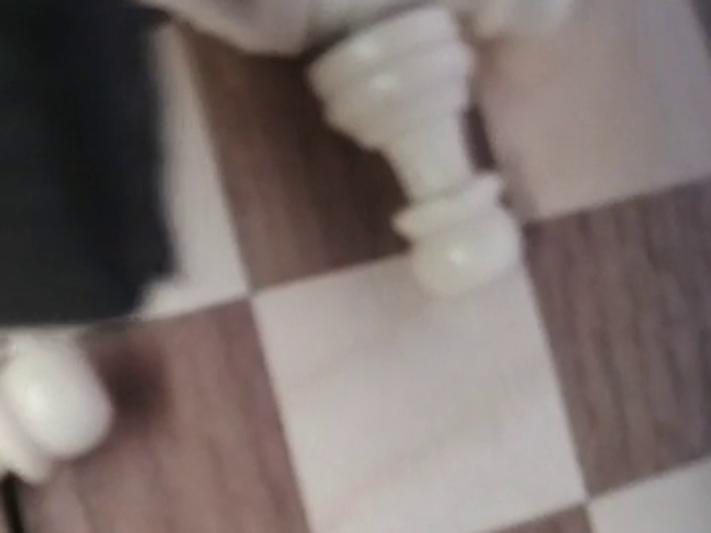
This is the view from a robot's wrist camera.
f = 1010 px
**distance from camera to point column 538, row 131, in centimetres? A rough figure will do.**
11 centimetres

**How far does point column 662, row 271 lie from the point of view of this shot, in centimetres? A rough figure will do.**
11 centimetres

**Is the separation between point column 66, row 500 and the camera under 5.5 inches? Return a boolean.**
True

